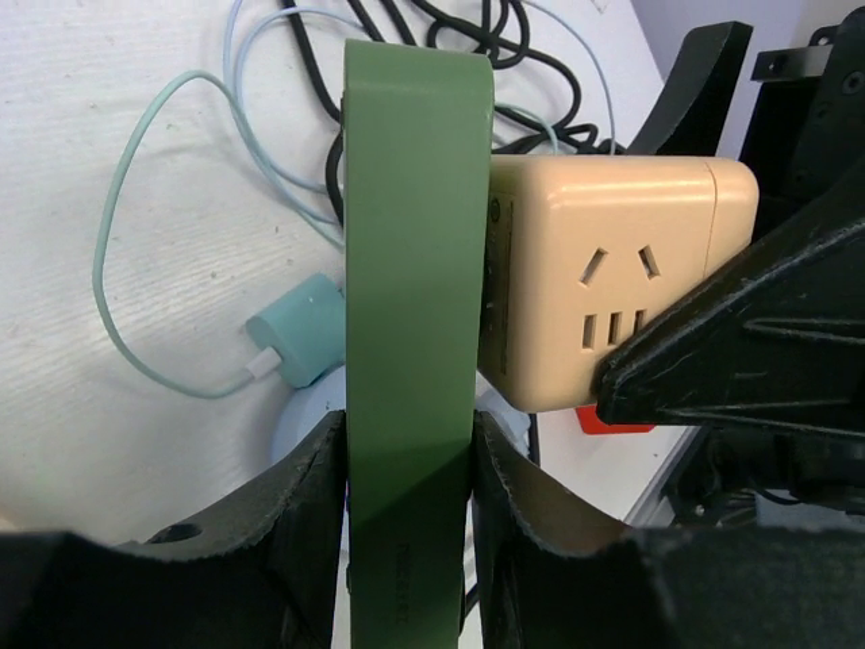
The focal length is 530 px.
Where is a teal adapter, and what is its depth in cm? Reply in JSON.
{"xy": [302, 325], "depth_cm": 25.5}
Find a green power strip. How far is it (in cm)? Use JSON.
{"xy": [419, 104], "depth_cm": 9.8}
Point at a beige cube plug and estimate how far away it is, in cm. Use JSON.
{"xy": [599, 239], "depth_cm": 10.6}
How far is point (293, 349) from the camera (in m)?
0.250
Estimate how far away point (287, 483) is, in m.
0.092
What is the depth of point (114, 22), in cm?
25.3
